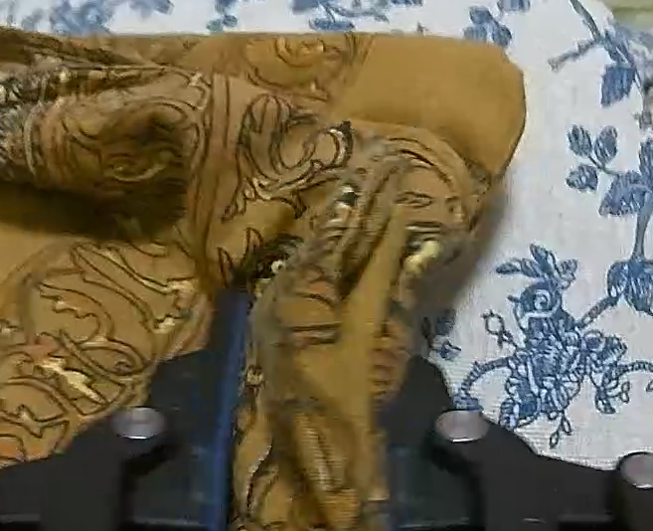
Pixel <59, 128> and pixel <540, 157>: which one is nearer to the camera? Tell me briefly. Pixel <59, 128>.
Pixel <189, 339> and pixel <358, 354>: which one is nearer to the camera? Tell me briefly. Pixel <358, 354>.
Depth reading at pixel <253, 255>? Tell me briefly. I'd say 12 cm.
What's the depth of pixel <127, 144> in this frame? Tell me briefly. I'd say 13 cm.
What's the camera depth reading for pixel <279, 124>? Tell me briefly. 13 cm or so.
How far apart are pixel <540, 157> and pixel <127, 144> in real space, point to point? Tell me briefly. ~10 cm
